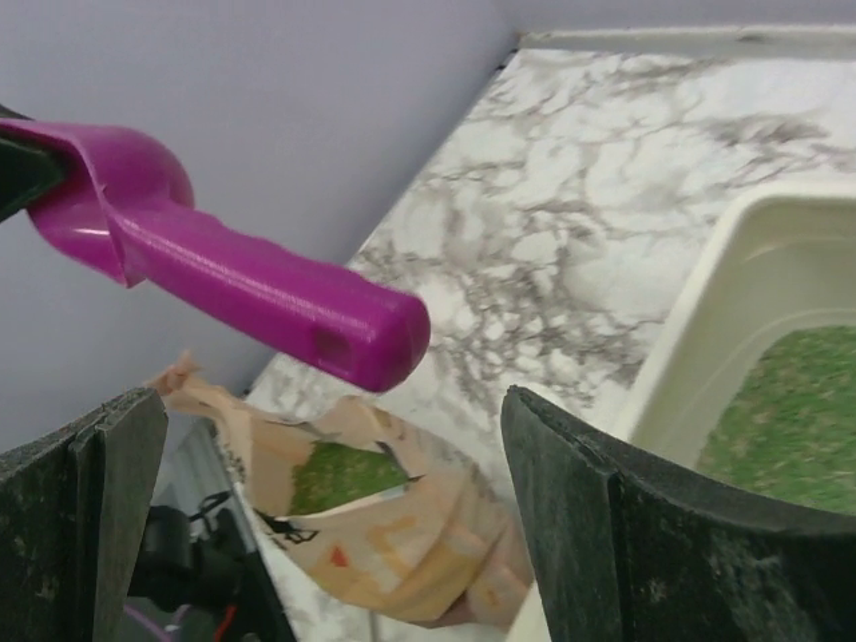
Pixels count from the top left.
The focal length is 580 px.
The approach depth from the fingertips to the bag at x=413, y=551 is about 5.0 cm.
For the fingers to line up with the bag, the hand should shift 4.6 cm right.
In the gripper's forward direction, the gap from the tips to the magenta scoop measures 6.2 cm.
